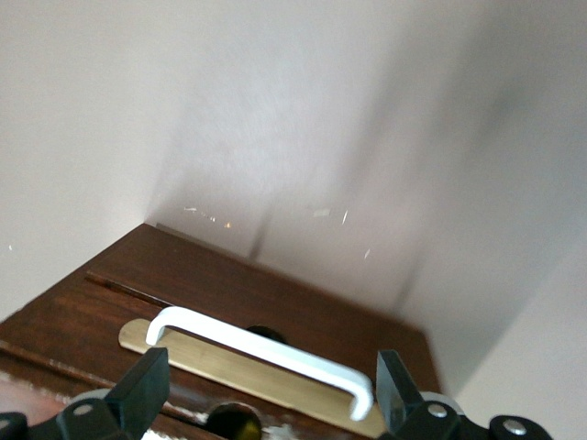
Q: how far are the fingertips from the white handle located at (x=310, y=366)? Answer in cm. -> The gap is 8.5 cm.
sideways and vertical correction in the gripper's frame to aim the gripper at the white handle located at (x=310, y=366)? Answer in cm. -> It's 2.0 cm to the right and 4.1 cm down.
